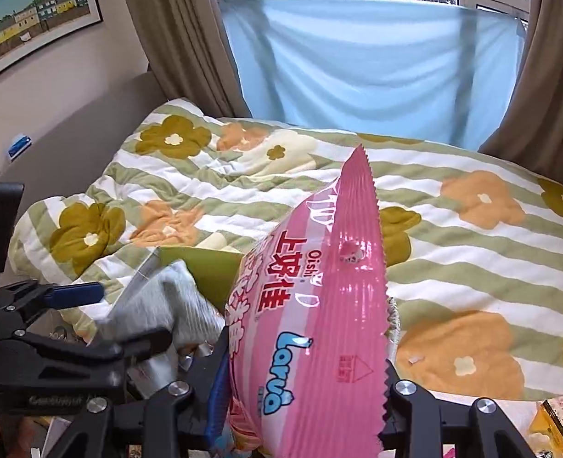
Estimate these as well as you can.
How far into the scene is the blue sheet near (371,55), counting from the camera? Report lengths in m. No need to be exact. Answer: Approximately 0.97 m
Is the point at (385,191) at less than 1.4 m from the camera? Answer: Yes
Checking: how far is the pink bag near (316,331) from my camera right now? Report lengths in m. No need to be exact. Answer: Approximately 0.08 m
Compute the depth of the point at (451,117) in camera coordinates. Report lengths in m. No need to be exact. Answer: Approximately 1.00 m
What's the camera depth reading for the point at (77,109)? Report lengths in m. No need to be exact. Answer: Approximately 0.87 m
